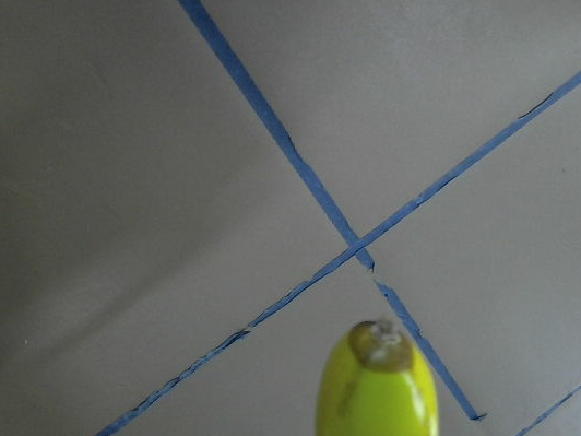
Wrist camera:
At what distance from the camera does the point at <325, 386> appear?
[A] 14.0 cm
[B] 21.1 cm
[A] 14.0 cm

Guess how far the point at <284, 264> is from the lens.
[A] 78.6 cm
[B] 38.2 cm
[B] 38.2 cm

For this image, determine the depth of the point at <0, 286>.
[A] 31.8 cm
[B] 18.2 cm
[A] 31.8 cm

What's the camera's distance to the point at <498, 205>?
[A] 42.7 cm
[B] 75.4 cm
[A] 42.7 cm

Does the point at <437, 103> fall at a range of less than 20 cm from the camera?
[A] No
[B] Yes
[A] No

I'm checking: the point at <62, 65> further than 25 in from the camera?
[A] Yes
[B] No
[B] No

